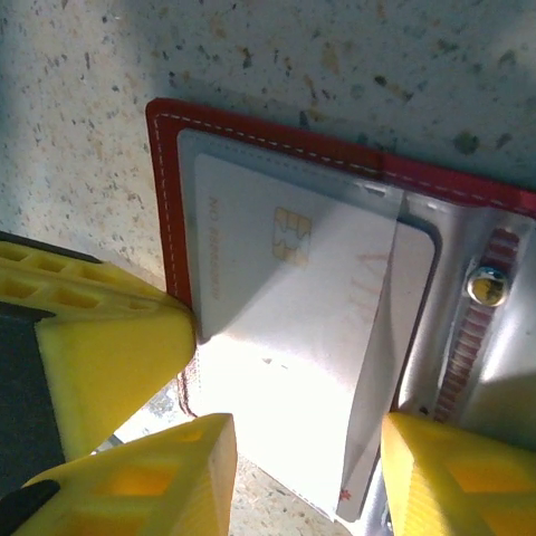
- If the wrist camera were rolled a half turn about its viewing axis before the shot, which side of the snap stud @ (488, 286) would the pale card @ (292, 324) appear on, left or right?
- Right
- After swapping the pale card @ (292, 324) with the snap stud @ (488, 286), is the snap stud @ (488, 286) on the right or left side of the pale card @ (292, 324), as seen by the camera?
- Left
